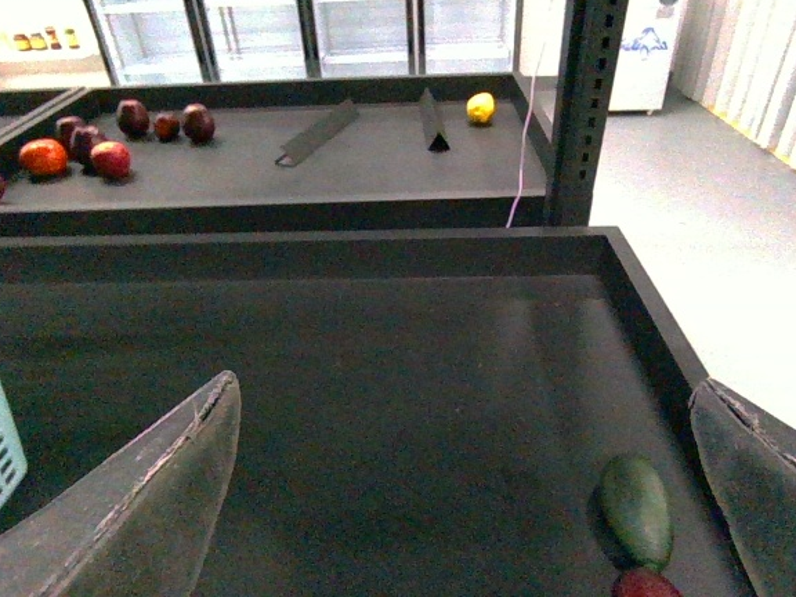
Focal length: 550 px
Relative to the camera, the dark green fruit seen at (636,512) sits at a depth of 0.457 metres.
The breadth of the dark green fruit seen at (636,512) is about 0.055 metres.
